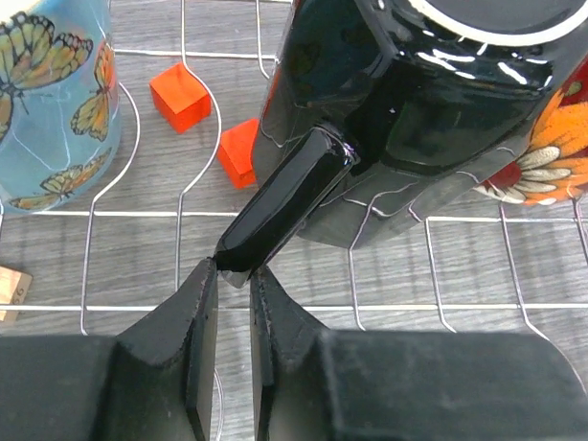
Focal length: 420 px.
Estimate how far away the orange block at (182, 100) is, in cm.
23.1
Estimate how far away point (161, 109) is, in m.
0.240
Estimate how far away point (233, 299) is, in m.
0.223
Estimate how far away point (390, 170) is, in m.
0.113
